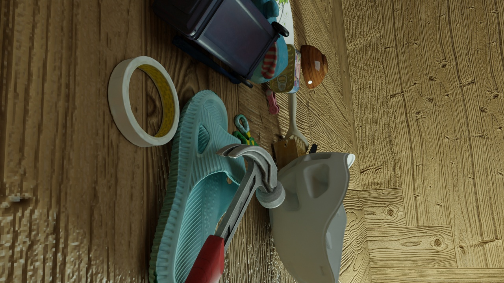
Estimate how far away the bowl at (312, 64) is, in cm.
119.4
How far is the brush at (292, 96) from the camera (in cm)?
82.7
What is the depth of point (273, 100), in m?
0.78
